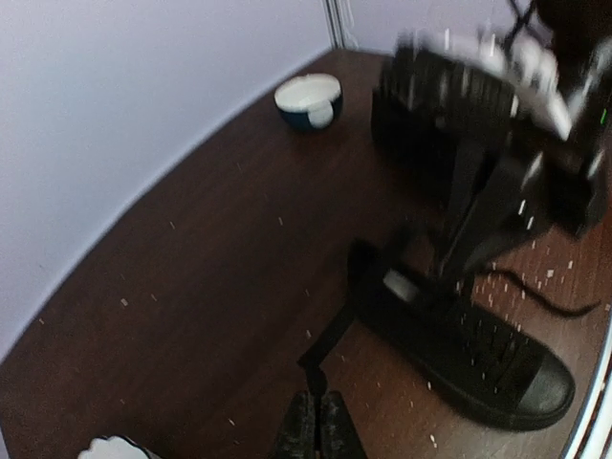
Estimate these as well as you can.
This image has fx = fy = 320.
Query: From the camera's point of view, is the surface at column 428, row 423 or the surface at column 98, row 240 farther away?
Result: surface at column 98, row 240
Query: How far off is the surface at column 55, row 202 from the surface at column 428, row 423? I need it in millimetres. Leave out the unit.
Result: 621
Query: need distance the surface at column 98, row 240 to the surface at column 401, row 365
I need it in millimetres. Leave out the unit.
Result: 520
Query: Farther one, the surface at column 401, row 365 or the surface at column 410, row 157?
Result: surface at column 410, row 157
Query: Compare the depth of the surface at column 239, row 81 and the surface at column 317, row 94. Which is farther?
Result: surface at column 239, row 81
